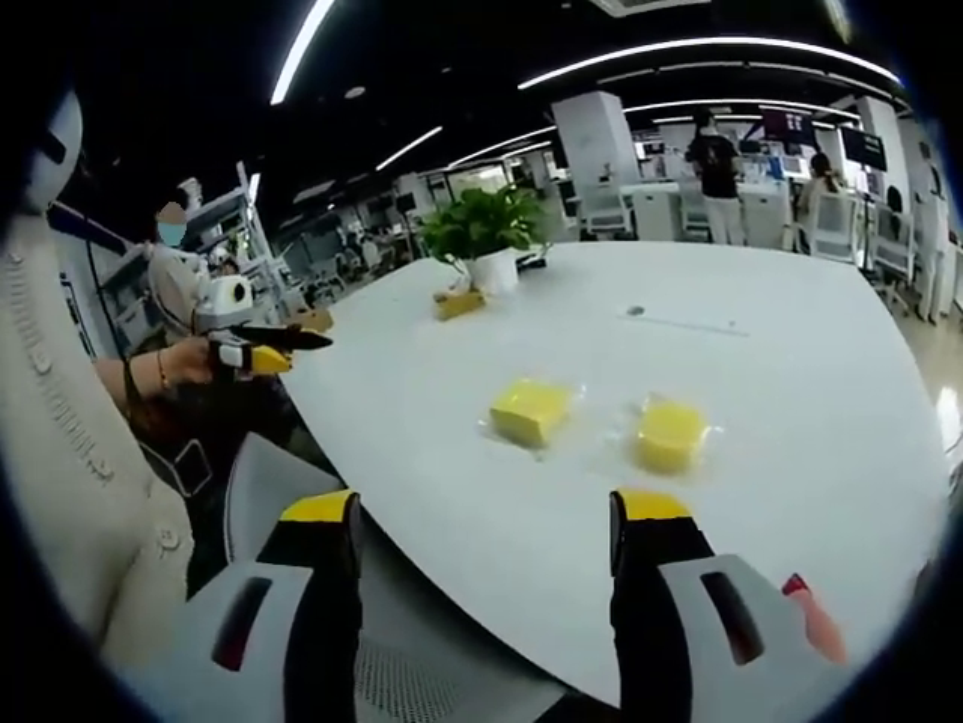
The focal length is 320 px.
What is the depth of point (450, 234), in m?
0.842
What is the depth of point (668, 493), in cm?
27.2
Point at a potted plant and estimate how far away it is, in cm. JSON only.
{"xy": [479, 229], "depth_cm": 76.2}
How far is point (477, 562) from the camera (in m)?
0.277
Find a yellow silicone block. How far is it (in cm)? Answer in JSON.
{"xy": [530, 410], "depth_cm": 40.1}
